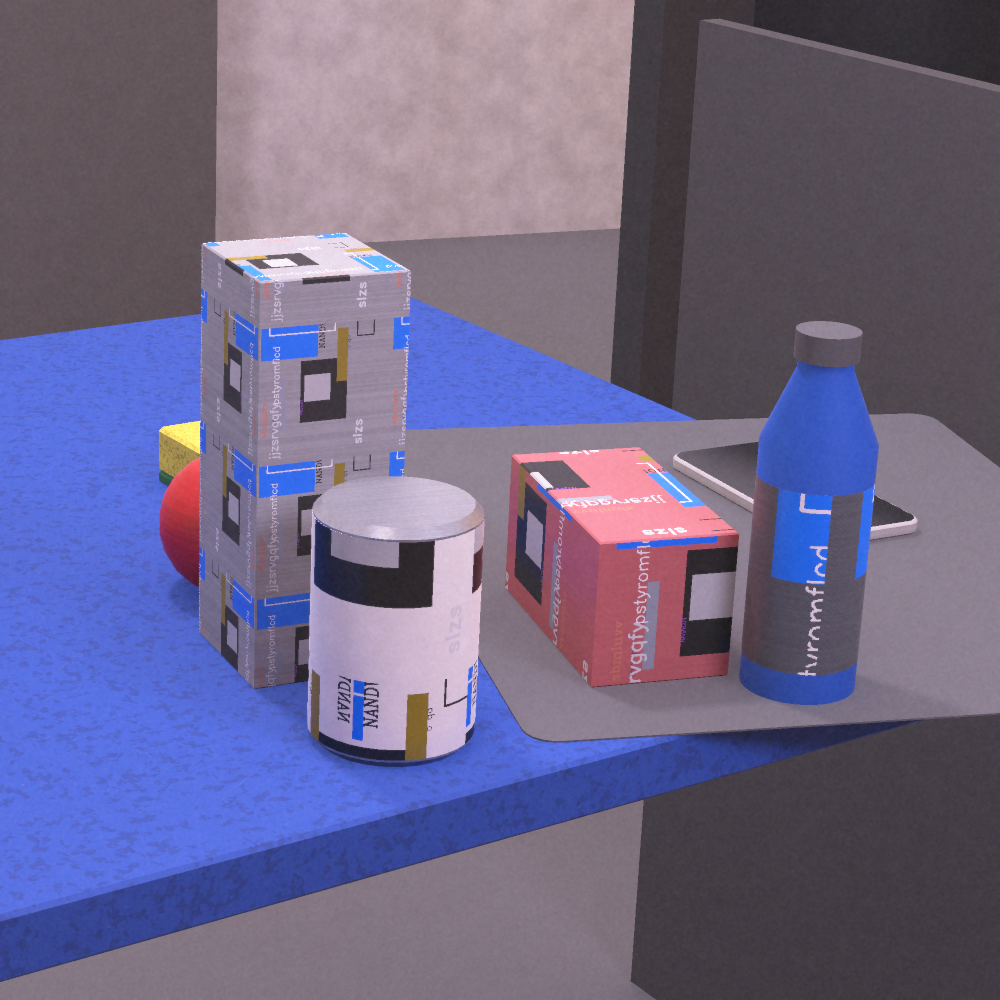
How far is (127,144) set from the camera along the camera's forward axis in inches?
154.70

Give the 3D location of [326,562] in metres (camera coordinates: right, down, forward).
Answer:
(-0.073, 0.026, 1.074)

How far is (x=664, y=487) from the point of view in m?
1.24

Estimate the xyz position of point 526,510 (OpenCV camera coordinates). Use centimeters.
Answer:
(1.3, 0.5, 125.6)

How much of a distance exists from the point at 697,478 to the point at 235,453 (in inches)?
15.43

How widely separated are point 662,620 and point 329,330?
0.684ft

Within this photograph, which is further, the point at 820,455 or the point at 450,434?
the point at 450,434

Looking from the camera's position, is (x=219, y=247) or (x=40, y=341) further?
(x=40, y=341)

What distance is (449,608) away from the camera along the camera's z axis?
1.07 metres

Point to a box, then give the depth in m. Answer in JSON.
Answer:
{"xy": [289, 426], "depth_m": 1.129}

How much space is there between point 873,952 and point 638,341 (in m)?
1.35

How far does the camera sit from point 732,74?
1939 mm

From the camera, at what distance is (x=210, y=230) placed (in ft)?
13.33

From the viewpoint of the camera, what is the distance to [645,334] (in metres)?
3.19

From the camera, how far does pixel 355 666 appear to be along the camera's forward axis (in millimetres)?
1078

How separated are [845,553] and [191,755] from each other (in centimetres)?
30.8

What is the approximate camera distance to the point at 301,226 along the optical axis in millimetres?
4699

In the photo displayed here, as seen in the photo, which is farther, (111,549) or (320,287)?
(111,549)
